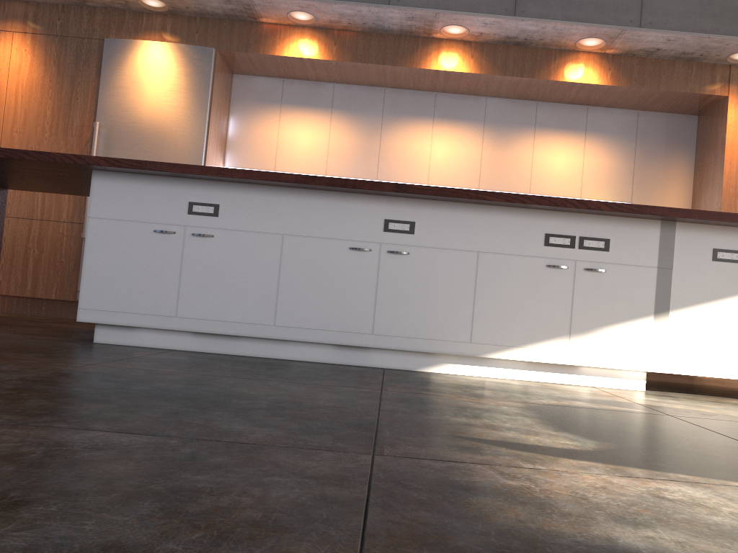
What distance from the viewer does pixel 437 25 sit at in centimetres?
531

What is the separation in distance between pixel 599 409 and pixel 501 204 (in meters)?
1.30

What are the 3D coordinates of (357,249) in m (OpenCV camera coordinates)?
(-0.21, -0.21, 3.35)

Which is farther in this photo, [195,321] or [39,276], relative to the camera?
[39,276]

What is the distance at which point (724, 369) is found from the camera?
3.36 meters

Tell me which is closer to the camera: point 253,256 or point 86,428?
point 86,428

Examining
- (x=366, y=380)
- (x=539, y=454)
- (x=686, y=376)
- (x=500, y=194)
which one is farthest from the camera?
(x=686, y=376)

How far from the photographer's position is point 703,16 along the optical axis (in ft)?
16.6

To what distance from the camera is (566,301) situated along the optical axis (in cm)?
336

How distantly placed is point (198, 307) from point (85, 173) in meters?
1.00

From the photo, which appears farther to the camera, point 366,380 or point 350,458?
point 366,380

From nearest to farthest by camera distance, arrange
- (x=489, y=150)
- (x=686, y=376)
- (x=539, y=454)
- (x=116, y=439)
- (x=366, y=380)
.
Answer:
1. (x=116, y=439)
2. (x=539, y=454)
3. (x=366, y=380)
4. (x=686, y=376)
5. (x=489, y=150)

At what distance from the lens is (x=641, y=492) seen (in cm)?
120

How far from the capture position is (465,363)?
3.41 metres

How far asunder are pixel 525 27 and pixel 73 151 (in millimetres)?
3956

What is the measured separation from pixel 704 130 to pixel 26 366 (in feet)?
19.2

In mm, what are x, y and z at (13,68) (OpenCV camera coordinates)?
(-3308, -1916, 5511)

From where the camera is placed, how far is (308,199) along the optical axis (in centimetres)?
337

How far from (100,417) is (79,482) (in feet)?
1.73

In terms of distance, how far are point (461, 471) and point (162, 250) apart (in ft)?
8.46

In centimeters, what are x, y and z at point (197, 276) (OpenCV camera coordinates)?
(-104, -7, 335)

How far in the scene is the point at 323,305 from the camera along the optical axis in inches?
132

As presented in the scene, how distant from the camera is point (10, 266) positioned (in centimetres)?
545
